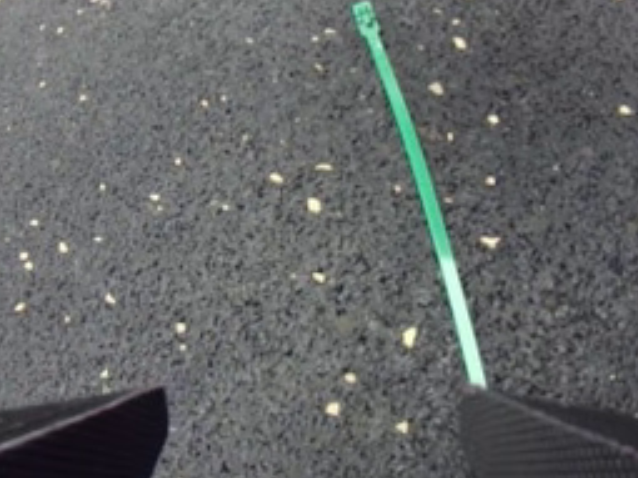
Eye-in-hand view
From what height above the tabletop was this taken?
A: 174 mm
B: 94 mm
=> A
